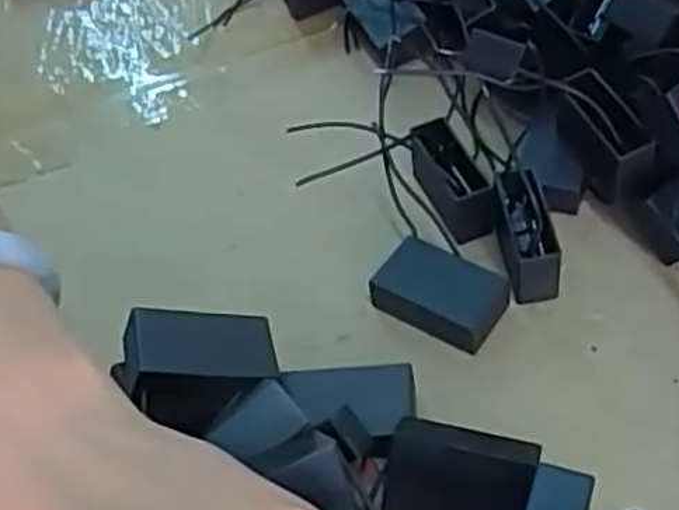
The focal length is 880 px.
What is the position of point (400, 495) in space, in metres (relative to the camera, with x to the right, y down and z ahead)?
(0.021, 0.079, 0.284)

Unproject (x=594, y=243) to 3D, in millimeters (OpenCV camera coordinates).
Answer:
(108, -5, 363)

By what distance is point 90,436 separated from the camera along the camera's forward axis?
0.219m

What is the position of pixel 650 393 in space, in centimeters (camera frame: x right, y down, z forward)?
(11.6, 5.1, 31.5)

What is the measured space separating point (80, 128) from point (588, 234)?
25.1 cm

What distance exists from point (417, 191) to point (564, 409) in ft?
0.364

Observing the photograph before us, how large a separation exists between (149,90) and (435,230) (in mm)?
181

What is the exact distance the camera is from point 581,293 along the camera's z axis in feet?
1.137

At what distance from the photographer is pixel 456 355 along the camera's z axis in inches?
13.29

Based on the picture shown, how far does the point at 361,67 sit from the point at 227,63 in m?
0.072

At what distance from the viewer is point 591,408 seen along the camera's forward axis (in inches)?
12.33

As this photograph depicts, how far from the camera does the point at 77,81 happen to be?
0.478 m

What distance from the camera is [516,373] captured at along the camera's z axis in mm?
329

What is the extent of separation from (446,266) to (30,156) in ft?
0.700

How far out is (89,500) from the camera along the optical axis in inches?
8.16

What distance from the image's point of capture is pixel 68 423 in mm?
220

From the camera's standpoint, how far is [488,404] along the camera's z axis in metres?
0.321
